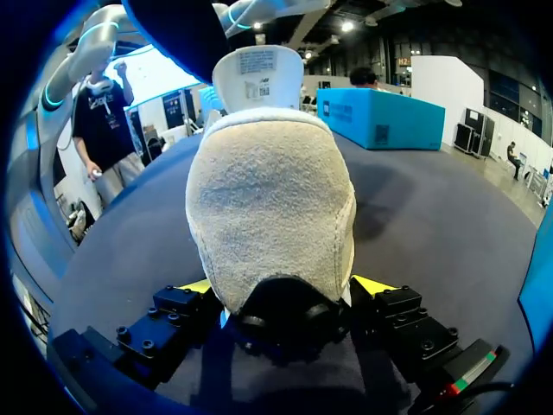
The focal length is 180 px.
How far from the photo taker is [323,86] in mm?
5619

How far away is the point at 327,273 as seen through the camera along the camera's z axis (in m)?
0.073

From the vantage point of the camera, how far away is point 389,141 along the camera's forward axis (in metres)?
0.360

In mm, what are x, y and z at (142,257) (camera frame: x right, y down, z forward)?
(-172, 52, 158)

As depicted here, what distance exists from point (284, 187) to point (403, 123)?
0.436m

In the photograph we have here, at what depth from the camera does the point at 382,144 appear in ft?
1.193

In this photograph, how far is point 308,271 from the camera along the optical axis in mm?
71

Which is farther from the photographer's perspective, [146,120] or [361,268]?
[146,120]

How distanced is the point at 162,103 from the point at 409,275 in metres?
5.535

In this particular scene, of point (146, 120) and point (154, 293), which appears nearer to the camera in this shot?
point (154, 293)

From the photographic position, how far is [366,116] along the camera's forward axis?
0.333m

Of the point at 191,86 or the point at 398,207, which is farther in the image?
the point at 191,86

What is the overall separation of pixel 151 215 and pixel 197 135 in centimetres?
68.2

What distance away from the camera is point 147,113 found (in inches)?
114.25

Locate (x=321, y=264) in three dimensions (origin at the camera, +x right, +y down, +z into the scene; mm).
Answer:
(14, 22, 72)

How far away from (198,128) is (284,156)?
444.8 centimetres

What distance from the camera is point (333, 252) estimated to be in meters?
0.073
